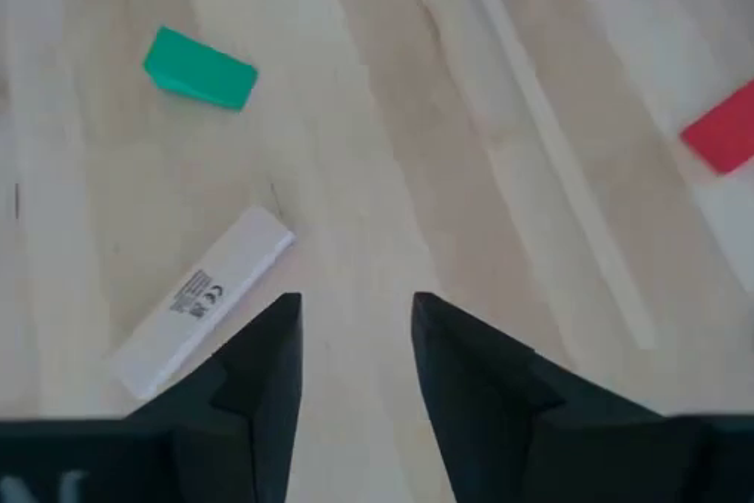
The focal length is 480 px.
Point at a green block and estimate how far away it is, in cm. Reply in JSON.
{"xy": [192, 71], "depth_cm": 29.9}
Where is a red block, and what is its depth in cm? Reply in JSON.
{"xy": [747, 123], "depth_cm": 24.4}
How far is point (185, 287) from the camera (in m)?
0.268
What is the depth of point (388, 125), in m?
0.289
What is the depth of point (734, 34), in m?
0.271
